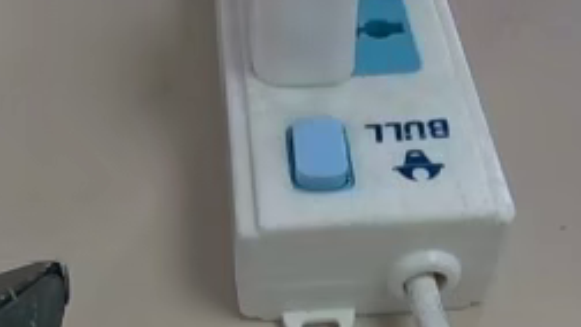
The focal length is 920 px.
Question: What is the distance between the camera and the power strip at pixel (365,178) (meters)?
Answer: It's roughly 0.186 meters from the lens.

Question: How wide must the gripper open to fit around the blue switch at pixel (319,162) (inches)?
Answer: 0.5 inches, roughly.

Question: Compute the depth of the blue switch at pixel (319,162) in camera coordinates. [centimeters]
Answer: About 18.4 centimeters from the camera.

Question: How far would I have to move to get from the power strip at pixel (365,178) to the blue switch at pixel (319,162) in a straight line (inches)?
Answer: 0.4 inches or so.

